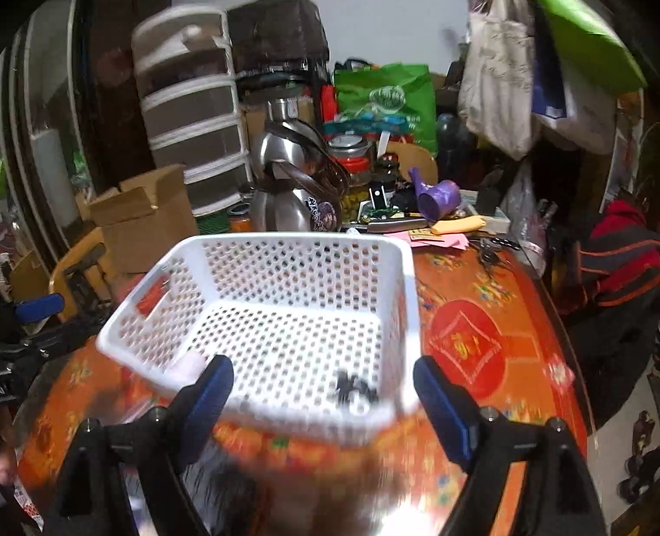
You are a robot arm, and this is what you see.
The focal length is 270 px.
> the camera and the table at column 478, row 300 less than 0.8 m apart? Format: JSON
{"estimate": true}
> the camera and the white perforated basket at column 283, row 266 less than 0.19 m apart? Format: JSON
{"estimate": false}
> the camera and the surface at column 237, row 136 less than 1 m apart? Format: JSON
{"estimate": true}
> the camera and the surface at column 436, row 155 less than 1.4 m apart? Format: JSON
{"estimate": true}
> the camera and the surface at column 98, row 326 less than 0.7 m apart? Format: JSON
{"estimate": true}
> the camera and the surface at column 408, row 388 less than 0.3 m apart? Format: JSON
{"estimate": true}
